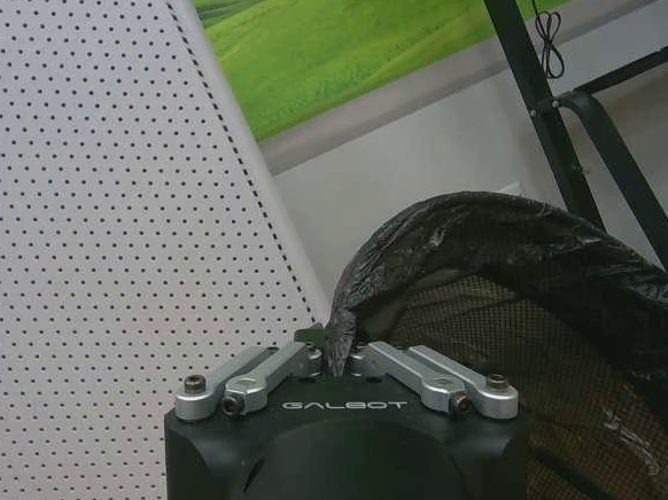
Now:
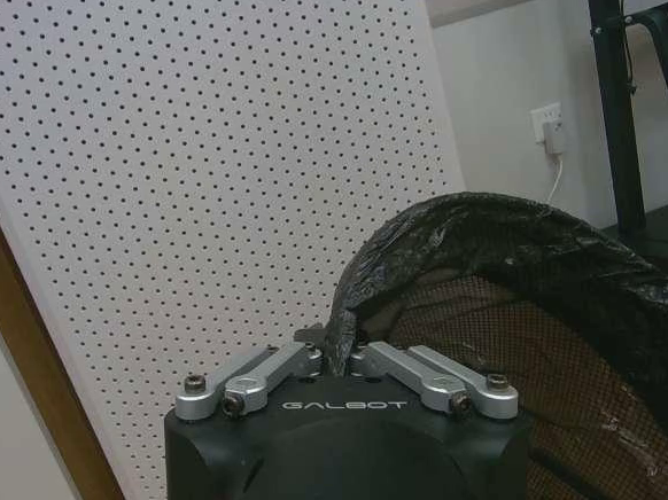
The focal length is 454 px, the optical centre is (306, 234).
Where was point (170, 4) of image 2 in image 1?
[8, 231]
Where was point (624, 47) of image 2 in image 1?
[564, 126]
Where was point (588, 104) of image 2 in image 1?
[551, 178]
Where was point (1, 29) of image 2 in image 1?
out of view
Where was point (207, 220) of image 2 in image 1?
[69, 425]
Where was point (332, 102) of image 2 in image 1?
[176, 294]
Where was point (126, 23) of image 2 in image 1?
out of view
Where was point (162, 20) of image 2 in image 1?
[2, 247]
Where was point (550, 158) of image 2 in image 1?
hidden
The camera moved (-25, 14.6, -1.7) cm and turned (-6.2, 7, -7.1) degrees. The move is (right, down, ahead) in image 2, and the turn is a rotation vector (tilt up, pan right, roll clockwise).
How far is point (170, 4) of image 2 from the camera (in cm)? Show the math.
Match in image 1: (8, 231)
Lens distortion: small
With the camera's turn undone = (8, 231) rotated by (6.2, -7, 7.1) degrees = (-77, 134)
Shift in x = -77 - 170 = -247 px
Pixels from centre = -77 - 306 = -383 px
Depth = (focal length * move right - pixels from centre * move ahead) / shift = (454 * (-25) - (-383) * (-1.7)) / (-247) = (-11350 - 651.1) / (-247) = -12001.1 / (-247) = 48.6 cm
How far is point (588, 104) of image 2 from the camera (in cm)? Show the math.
Match in image 1: (551, 178)
Lens distortion: small
With the camera's turn undone = (551, 178) rotated by (6.2, -7, 7.1) degrees = (494, 158)
Shift in x = 494 - 588 = -94 px
Pixels from centre = 494 - 306 = 188 px
Depth = (focal length * move right - pixels from centre * move ahead) / shift = (454 * (-25) - 188 * (-1.7)) / (-94) = (-11350 - (-319.6)) / (-94) = -11030.4 / (-94) = 117.3 cm
